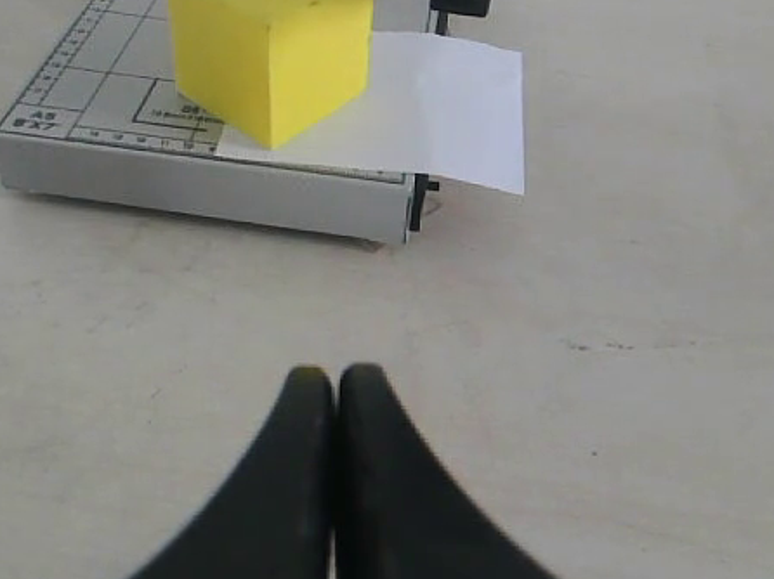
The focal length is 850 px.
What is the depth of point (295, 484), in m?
0.085
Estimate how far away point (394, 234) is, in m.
0.356
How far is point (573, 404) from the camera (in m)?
0.312
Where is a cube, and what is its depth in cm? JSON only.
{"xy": [269, 9], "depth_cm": 32.2}
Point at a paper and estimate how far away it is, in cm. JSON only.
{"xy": [439, 104], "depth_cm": 38.1}
